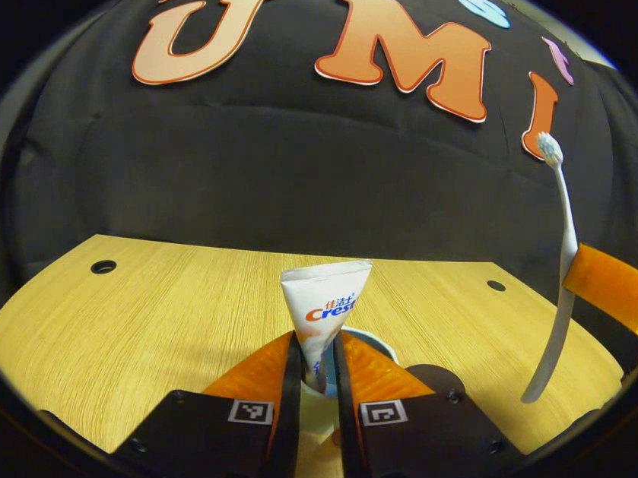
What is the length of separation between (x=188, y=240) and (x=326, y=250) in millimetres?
312

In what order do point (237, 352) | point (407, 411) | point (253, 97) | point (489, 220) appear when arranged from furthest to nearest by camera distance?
point (489, 220), point (253, 97), point (237, 352), point (407, 411)

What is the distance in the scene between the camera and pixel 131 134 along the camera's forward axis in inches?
13.78

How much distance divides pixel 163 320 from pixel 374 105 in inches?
21.21

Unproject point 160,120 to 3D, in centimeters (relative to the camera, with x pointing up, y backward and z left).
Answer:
(26.8, -35.1, 31.4)

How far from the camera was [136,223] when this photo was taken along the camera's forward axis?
0.45 metres

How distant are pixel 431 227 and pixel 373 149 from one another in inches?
9.89

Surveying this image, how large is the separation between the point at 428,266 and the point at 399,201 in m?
0.21

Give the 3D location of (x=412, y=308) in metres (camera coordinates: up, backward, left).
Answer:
(-0.137, -0.386, -0.163)

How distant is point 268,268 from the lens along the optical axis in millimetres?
464

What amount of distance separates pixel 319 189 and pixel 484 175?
0.41m

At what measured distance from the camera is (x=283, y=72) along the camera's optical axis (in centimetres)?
34.1

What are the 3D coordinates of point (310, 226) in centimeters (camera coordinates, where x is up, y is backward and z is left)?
(2.9, -50.1, 1.7)

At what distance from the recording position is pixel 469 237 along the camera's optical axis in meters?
0.56

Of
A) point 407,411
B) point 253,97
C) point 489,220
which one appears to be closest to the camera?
point 407,411

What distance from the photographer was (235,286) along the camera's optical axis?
0.39 metres

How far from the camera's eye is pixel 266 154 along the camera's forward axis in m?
0.42

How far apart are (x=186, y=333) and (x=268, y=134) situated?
15.44 inches

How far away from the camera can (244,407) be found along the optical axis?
2.47 inches

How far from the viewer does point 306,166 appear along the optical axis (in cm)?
43.8

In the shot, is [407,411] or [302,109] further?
[302,109]

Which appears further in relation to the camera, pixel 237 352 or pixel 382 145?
pixel 382 145

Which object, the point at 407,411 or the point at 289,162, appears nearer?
the point at 407,411
